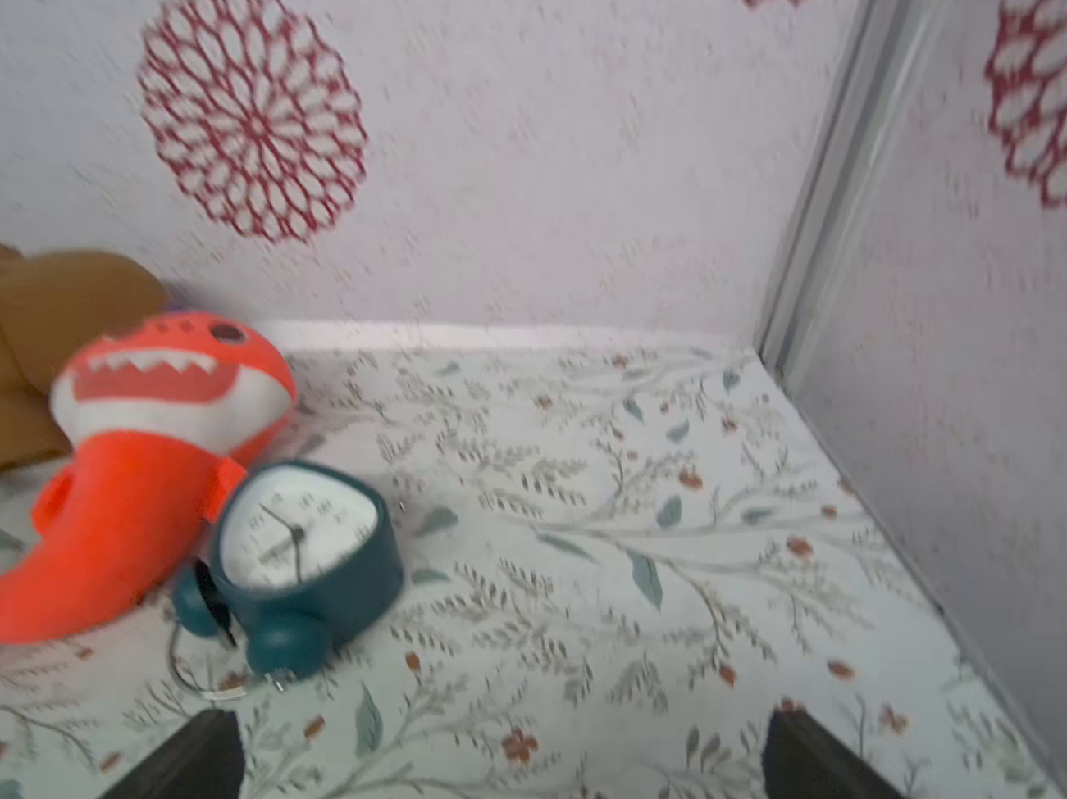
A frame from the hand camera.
Q: Would nudging the camera leftward bring the clock closer to the middle of the view?
A: yes
Q: If the photo were mistakenly rotated 180 degrees and then flipped left-to-right, which side of centre would the clock be on, right or left?
A: left
